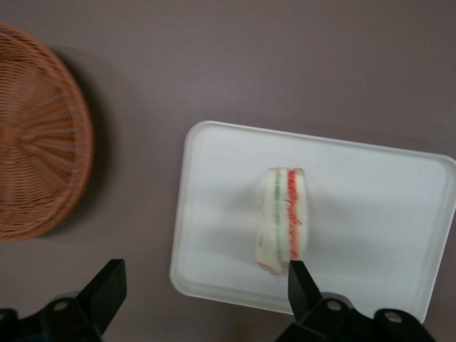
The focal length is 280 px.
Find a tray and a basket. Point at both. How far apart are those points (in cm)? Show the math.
Tray: at (382, 202), depth ~ 38.6 cm
Basket: at (46, 135), depth ~ 40.2 cm
Gap across the image ~ 49.2 cm
Depth gap = 40.2 - 38.6 = 1.6 cm
Distance = sqrt(gap across the image**2 + depth gap**2) = sqrt(49.2**2 + 1.6**2) = 49.2 cm
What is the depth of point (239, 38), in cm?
37.6
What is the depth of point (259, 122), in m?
0.388
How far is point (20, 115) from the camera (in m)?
0.403
